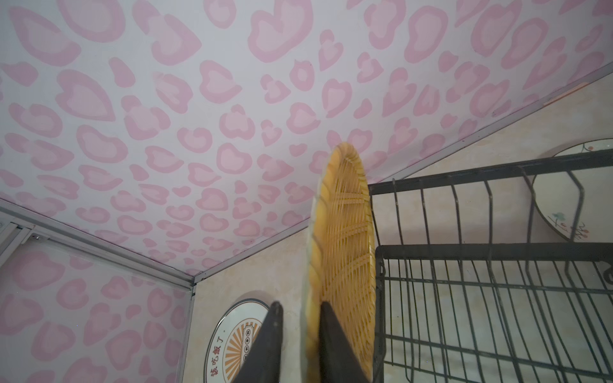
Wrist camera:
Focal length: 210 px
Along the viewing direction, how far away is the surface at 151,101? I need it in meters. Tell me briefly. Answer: The camera sees the surface at 151,101 at a depth of 0.346 m.
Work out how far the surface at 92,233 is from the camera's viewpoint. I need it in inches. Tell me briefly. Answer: The depth of the surface at 92,233 is 19.8 in.
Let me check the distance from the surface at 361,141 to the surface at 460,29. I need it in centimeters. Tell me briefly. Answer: The surface at 361,141 and the surface at 460,29 sit about 22.4 cm from each other.
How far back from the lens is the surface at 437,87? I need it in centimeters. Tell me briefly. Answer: Looking through the camera, the surface at 437,87 is about 40.1 cm away.
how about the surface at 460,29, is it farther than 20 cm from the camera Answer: Yes.
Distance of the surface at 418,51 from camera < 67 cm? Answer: Yes.
